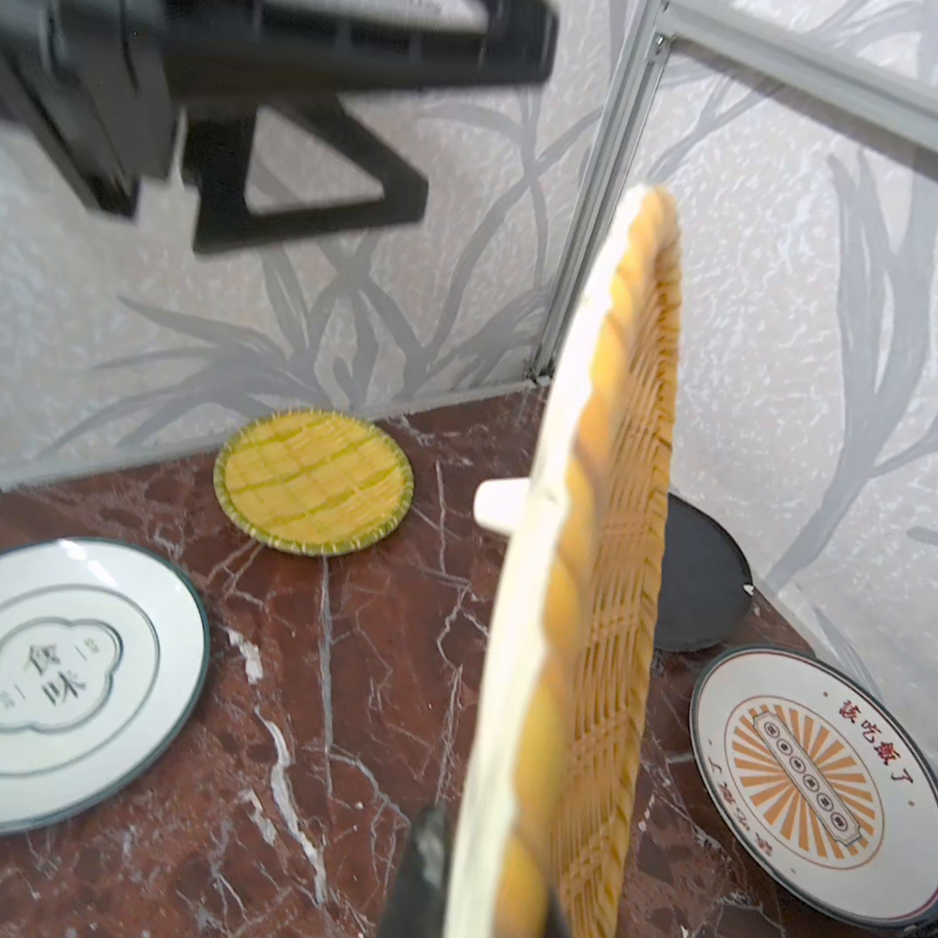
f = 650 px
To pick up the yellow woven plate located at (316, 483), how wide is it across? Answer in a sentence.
For the yellow woven plate located at (316, 483), the width is 17.8 cm.

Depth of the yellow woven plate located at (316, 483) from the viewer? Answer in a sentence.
Looking through the camera, the yellow woven plate located at (316, 483) is about 61.6 cm away.

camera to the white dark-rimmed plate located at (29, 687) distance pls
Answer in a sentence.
In this image, the depth of the white dark-rimmed plate located at (29, 687) is roughly 43.3 cm.

